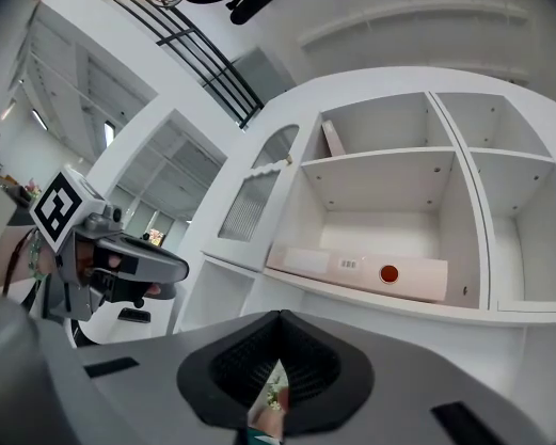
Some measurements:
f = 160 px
Q1. depth of the surface at (326,312)
In cm, please.
A1. around 41.4 cm

Q2. Along the viewing direction, how far away is the surface at (272,286)? In cm, please.
A2. around 36.3 cm

Q3. How far away from the viewer does the surface at (265,261) sit? In cm, please.
A3. around 33.7 cm

Q4. How much farther from the camera is the surface at (206,202) than the surface at (302,208)? In cm, please.
A4. around 93.8 cm

Q5. Could you estimate how far the surface at (291,243) is from the camera? In cm, please.
A5. around 41.1 cm

Q6. Can you estimate how far the surface at (265,261) is from the surface at (346,319)? In cm, please.
A6. around 28.2 cm

Q7. What's the z-distance of the surface at (346,319) from the camera? In cm, please.
A7. around 37.4 cm

